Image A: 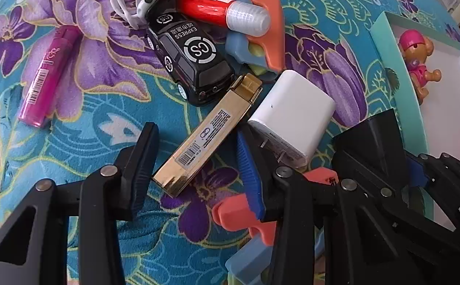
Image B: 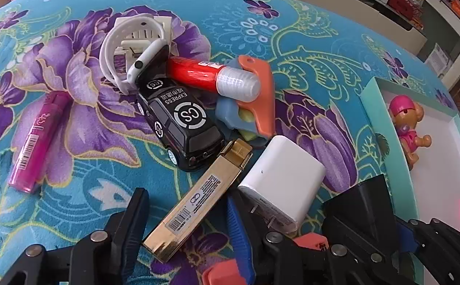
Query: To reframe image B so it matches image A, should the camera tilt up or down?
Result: down
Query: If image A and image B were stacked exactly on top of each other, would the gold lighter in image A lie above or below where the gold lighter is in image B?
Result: above
